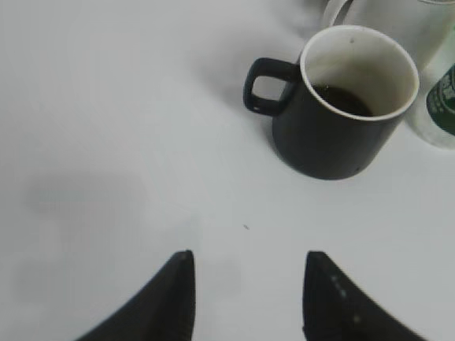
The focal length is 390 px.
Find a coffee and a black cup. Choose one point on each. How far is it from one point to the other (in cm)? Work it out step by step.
Coffee: at (341, 98), depth ≈ 32.1 cm
Black cup: at (329, 142), depth ≈ 27.0 cm
Difference across the image ≈ 4.5 cm
Depth difference = 32.1 - 27.0 = 5.1 cm
Distance = √(difference across the image² + depth difference²) = √(4.5² + 5.1²) = 6.8 cm
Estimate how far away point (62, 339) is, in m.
0.248
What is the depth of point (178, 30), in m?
0.370
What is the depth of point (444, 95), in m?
0.309
